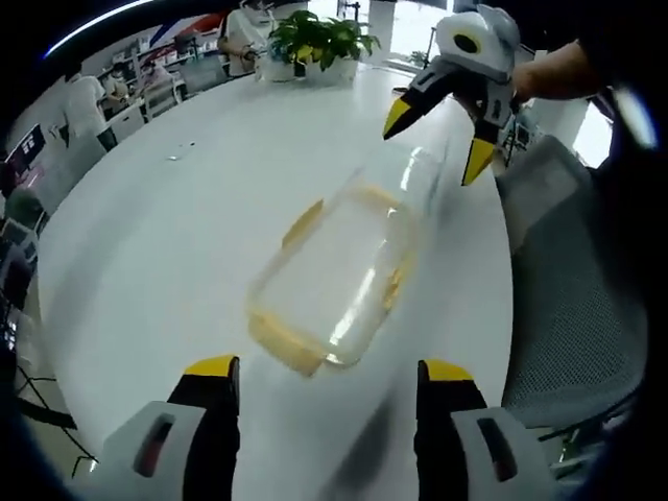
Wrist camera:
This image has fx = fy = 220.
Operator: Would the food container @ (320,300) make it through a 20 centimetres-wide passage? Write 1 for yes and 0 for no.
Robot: 1
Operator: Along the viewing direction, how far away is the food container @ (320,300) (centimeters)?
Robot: 18.7
